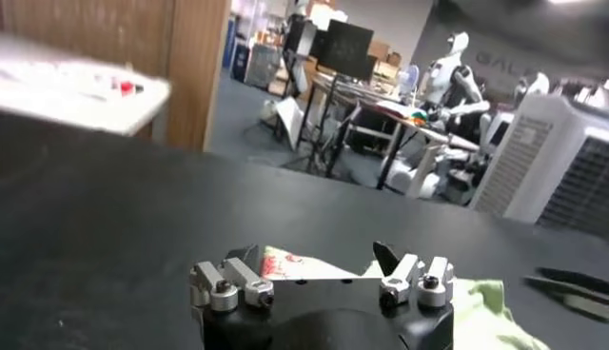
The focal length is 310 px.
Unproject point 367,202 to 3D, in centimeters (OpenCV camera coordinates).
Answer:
(11.7, 4.8, 58.4)

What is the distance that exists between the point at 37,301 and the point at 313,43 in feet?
9.91

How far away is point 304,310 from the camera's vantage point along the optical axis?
15.3 cm

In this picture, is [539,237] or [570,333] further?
[539,237]

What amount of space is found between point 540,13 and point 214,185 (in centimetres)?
812.2

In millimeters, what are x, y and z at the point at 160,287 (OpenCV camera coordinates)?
(-127, 98, 274)

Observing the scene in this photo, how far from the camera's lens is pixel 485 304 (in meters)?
0.32

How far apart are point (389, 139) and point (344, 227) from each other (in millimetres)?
3725

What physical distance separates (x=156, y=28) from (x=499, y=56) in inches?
291.00

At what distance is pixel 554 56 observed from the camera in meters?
6.29

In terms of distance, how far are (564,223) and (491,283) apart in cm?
129.7

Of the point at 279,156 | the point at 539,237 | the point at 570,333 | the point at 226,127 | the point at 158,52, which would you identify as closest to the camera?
the point at 570,333

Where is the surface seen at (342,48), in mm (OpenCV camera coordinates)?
(258, -886, 2158)

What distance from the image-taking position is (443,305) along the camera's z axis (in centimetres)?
15.8

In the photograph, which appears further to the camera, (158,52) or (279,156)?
(279,156)

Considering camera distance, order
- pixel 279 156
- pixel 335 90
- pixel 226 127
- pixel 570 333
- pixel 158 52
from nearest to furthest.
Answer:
1. pixel 570 333
2. pixel 158 52
3. pixel 335 90
4. pixel 279 156
5. pixel 226 127

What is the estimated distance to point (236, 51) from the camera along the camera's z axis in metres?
6.50

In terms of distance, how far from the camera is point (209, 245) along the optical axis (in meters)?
0.34

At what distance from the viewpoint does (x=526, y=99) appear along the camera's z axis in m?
1.46

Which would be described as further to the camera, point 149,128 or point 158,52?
point 158,52

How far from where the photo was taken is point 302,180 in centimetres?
58.3

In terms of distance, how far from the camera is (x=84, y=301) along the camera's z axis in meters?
0.24

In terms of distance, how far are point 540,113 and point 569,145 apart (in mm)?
227
